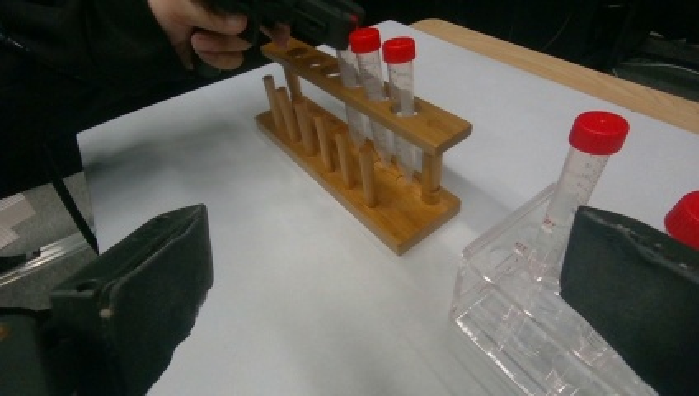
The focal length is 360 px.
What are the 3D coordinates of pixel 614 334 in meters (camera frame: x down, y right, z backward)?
(0.027, 0.053, -0.072)

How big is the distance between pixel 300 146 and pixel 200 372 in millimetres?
213

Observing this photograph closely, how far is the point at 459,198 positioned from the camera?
285 millimetres

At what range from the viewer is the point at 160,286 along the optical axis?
6.5 cm

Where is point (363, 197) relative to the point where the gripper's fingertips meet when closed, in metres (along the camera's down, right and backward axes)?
(-0.007, 0.003, -0.186)

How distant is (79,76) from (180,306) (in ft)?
1.038

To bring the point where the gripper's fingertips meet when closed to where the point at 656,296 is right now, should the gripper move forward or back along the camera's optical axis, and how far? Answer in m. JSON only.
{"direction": "back", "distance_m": 0.050}

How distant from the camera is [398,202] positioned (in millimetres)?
289

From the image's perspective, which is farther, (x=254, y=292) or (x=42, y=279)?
(x=42, y=279)

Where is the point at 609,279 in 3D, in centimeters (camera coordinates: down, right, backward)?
(1.6, 5.2, -7.1)

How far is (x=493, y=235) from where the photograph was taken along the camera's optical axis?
185mm

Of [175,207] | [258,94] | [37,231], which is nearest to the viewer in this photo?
[175,207]

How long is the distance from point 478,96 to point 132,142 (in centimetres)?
41.0

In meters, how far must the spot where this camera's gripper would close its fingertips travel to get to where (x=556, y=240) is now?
0.122

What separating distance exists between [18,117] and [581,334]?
41.7 centimetres

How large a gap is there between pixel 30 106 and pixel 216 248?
0.631ft

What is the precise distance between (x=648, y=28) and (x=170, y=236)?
207.2 cm

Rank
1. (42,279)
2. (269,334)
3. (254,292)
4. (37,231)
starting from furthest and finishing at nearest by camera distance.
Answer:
(37,231) → (42,279) → (254,292) → (269,334)

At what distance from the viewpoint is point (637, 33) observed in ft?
4.632

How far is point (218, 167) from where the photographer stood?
37.1 centimetres

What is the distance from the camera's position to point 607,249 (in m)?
0.071

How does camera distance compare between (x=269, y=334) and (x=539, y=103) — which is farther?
(x=539, y=103)

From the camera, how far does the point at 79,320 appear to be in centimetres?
5.3

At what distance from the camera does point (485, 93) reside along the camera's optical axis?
0.420m

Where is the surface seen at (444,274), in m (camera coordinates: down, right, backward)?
(0.055, 0.068, -0.256)

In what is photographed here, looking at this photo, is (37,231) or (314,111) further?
(37,231)

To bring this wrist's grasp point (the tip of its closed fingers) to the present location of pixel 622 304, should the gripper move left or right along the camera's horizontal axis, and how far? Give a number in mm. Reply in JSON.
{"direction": "right", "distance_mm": 44}
